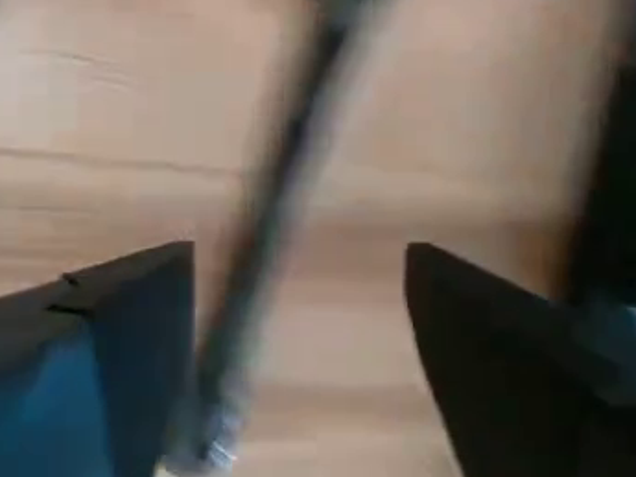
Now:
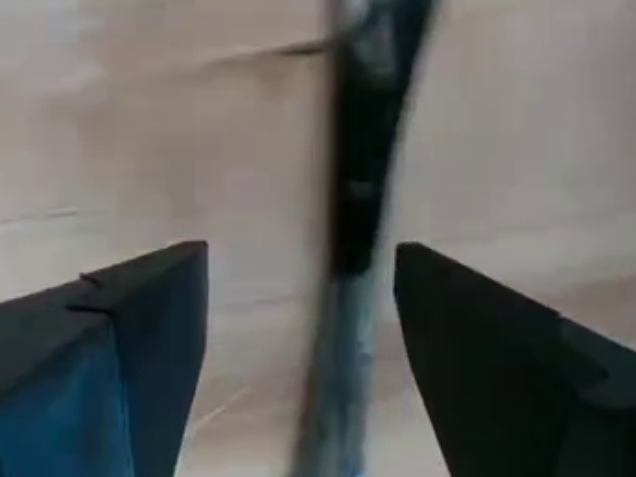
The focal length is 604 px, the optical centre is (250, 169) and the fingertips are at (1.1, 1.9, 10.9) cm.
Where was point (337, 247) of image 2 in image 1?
[281, 154]
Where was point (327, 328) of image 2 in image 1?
[256, 210]
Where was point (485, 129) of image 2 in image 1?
[398, 87]
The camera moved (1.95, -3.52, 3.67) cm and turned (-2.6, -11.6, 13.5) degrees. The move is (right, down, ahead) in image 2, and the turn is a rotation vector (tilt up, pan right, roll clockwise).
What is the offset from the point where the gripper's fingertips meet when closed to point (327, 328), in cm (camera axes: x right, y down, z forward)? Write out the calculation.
Match in image 1: (256, 210)
Lens distortion: small
Corrected for the turn = (256, 210) rotated by (2.6, 11.6, -13.5) degrees = (385, 166)
Disparity in y = 166 − 328 = -162 px
Pixels from centre = 166 − 169 = -3 px
Depth = (focal length × move down − pixels from centre × move ahead) ÷ disparity = (604 × (-3.52) − (-3) × 3.67) ÷ (-162) = (-2126.08 − (-11.01)) ÷ (-162) = -2115.07 ÷ (-162) = 13.1 cm
Right of the camera = (x − centre x) × depth ÷ focal length = (327 − 250) × 13.1 ÷ 604 = 1.7 cm
Down from the camera = (y − centre y) × depth ÷ focal length = (328 − 169) × 13.1 ÷ 604 = 3.4 cm
Offset = (right, down, depth) − fingertips = (1.7, 3.4, 13.1) − (1.1, 1.9, 10.9) = (0.6, 1.5, 2.2) cm
Between the fingers? no
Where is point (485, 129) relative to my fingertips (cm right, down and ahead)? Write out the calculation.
Match in image 1: (398, 87)
Lens distortion: small
Corrected for the turn = (398, 87) rotated by (2.6, 11.6, -13.5) degrees = (508, 2)
Disparity in y = 2 − 129 = -127 px
Pixels from centre = 2 − 169 = -167 px
Depth = (focal length × move down − pixels from centre × move ahead) ÷ disparity = (604 × (-3.52) − (-167) × 3.67) ÷ (-127) = (-2126.08 − (-612.89)) ÷ (-127) = -1513.19 ÷ (-127) = 11.9 cm
Right of the camera = (x − centre x) × depth ÷ focal length = (485 − 250) × 11.9 ÷ 604 = 4.6 cm
Down from the camera = (y − centre y) × depth ÷ focal length = (129 − 169) × 11.9 ÷ 604 = -0.8 cm
Offset = (right, down, depth) − fingertips = (4.6, -0.8, 11.9) − (1.1, 1.9, 10.9) = (3.5, -2.7, 1.0) cm
Between the fingers? no
